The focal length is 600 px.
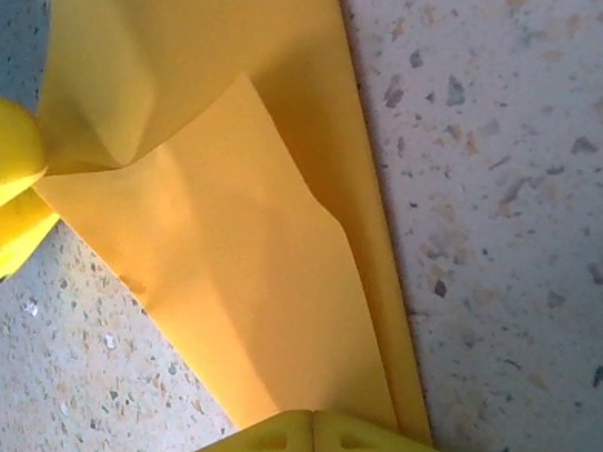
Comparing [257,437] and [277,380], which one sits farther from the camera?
[277,380]

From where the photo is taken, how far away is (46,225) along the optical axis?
0.153m

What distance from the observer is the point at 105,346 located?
15.5cm

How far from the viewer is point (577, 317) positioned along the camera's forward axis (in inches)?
2.66

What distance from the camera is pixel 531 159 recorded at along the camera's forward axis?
70mm

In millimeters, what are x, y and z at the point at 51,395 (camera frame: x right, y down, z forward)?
(-76, 52, 184)

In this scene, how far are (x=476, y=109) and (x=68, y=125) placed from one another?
120mm

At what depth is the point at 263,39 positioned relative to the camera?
10.2 centimetres

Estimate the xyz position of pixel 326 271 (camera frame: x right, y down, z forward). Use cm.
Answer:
(0.4, 0.7, 9.3)

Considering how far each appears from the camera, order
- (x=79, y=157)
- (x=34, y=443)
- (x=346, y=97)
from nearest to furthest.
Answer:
1. (x=346, y=97)
2. (x=79, y=157)
3. (x=34, y=443)

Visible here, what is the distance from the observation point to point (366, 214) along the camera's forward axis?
0.087m

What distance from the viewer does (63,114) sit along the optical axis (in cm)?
16.2

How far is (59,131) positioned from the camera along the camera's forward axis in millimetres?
162

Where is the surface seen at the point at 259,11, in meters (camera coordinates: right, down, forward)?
(-0.007, -0.036, 0.102)

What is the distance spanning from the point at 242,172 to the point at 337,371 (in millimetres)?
38

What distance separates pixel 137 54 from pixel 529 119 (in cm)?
9.1

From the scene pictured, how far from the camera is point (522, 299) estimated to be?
0.072 m

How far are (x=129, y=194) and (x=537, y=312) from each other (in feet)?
0.305

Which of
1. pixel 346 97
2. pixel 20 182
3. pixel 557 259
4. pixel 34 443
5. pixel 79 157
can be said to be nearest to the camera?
pixel 557 259

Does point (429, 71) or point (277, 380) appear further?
point (277, 380)

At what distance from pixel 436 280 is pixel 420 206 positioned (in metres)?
0.010

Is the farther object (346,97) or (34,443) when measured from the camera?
(34,443)
